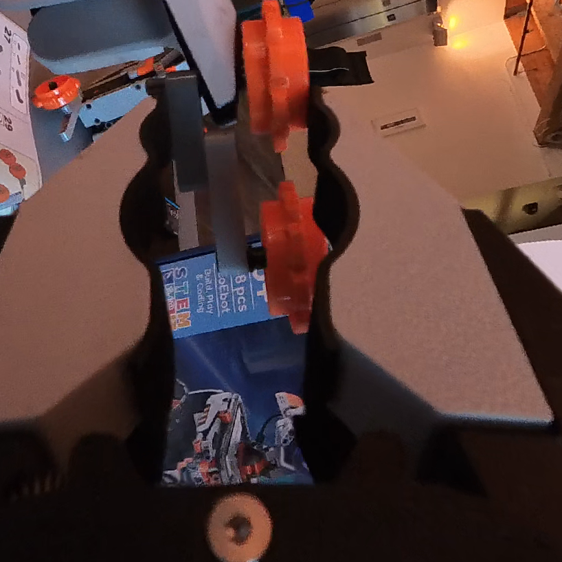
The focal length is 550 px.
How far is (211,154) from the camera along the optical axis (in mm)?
137

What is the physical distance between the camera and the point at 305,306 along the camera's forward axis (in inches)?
5.55

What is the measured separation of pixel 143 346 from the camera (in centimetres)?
7.5

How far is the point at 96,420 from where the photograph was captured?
7.2 cm

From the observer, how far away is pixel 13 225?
0.089 meters

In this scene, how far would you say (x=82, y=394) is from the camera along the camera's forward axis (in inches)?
2.74
